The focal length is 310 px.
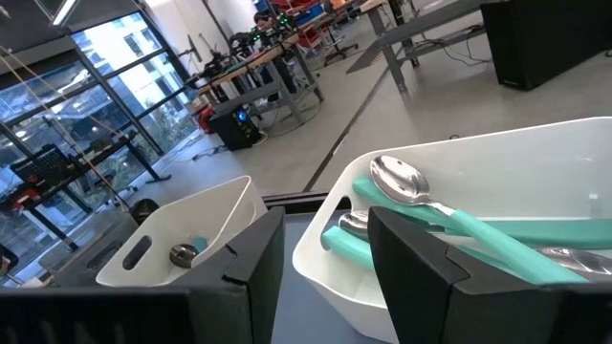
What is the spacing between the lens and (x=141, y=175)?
4464 mm

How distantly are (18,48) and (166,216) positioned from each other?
475.9 cm

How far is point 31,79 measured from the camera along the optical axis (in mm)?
3701

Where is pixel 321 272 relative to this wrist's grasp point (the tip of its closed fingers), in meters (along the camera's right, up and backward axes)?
(0.002, -0.063, -0.144)

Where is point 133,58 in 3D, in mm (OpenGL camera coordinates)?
(-2540, 1682, -4544)

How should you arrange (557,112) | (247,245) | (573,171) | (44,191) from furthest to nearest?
1. (44,191)
2. (557,112)
3. (573,171)
4. (247,245)

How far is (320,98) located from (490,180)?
3.633 meters

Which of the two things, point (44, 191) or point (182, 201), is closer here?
point (182, 201)

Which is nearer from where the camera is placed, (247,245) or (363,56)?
(247,245)

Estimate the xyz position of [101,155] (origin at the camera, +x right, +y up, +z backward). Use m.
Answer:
(-2.627, 0.228, -3.974)

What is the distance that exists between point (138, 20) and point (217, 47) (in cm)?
159.9

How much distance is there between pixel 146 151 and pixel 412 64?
3.868 meters

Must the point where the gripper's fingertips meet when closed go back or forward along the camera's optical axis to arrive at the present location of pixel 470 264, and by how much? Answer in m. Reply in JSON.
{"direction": "back", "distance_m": 0.042}

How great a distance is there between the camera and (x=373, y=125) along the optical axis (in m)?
2.527

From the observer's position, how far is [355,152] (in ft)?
7.591

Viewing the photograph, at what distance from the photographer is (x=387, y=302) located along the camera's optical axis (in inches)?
3.55

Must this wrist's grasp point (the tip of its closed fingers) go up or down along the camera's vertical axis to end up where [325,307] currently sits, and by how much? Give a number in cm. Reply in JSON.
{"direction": "down", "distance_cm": 9.6}

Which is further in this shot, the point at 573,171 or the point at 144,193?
the point at 144,193

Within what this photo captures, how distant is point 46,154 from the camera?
347.7 centimetres

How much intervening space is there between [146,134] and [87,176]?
3.527 ft

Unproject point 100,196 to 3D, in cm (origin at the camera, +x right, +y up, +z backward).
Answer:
(-261.5, -29.8, -393.7)

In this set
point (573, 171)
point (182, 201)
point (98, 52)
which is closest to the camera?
point (573, 171)

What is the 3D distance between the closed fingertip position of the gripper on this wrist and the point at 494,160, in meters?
0.146

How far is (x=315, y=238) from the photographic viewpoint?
0.856ft

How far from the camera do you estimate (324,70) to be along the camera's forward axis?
16.252 feet

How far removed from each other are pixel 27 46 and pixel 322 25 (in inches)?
156.51

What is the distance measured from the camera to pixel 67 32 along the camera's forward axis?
3.990 meters
